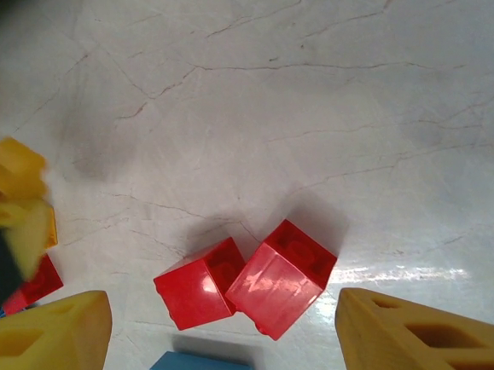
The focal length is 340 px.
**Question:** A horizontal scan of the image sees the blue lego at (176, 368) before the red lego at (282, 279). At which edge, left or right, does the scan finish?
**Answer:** right

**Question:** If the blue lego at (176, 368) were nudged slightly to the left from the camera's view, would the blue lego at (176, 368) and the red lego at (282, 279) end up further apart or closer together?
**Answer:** further apart

